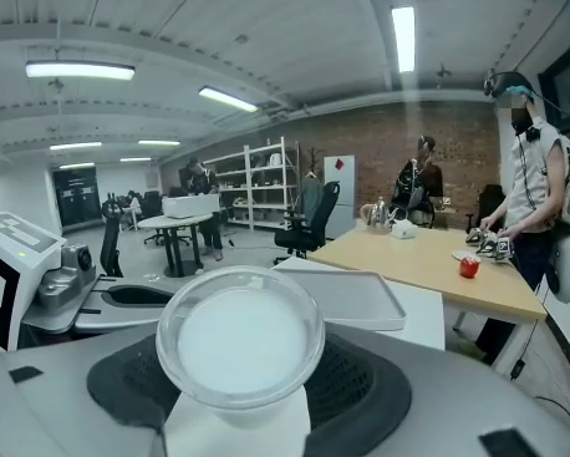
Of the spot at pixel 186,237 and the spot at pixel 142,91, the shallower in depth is the spot at pixel 142,91.
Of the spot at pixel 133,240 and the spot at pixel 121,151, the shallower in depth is the spot at pixel 133,240.
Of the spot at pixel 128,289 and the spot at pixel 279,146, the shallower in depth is the spot at pixel 128,289.
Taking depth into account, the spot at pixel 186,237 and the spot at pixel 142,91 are 9.7 feet apart.
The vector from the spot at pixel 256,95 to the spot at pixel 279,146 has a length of 3.6 feet.
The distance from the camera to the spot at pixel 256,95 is 10.3 feet.
